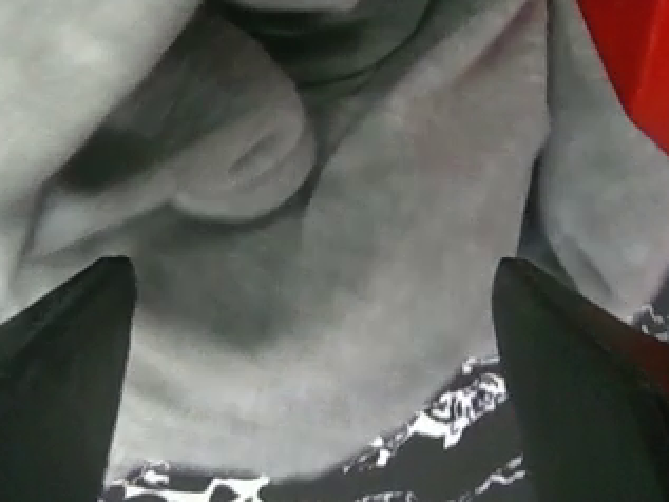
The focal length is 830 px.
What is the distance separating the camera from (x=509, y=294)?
133 mm

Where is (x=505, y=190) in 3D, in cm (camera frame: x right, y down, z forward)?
(3.3, -1.2, 16.2)

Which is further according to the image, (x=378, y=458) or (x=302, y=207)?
(x=378, y=458)

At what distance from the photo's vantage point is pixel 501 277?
13.8 cm

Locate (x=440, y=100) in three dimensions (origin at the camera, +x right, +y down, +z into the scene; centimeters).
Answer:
(2.0, -2.8, 15.2)

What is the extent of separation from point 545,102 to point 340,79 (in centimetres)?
4.3

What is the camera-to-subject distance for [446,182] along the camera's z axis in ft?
0.509

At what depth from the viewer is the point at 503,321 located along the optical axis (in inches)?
5.47

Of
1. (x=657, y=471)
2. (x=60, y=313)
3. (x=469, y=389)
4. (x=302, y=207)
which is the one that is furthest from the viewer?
(x=469, y=389)

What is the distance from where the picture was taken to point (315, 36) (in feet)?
0.500

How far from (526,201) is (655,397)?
0.101m

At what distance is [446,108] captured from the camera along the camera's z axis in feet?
0.503

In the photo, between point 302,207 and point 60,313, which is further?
point 302,207

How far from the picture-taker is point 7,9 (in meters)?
0.085

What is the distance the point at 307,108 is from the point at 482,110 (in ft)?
0.110

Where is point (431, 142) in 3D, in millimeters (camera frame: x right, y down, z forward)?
(18, -20, 153)

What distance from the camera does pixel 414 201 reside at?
154mm

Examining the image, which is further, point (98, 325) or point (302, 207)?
point (302, 207)

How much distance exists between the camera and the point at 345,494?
32.1 centimetres

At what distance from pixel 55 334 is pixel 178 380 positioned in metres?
0.051

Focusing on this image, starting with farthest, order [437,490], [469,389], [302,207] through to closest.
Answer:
[437,490] → [469,389] → [302,207]

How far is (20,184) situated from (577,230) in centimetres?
11.3

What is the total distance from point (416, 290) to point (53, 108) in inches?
3.31
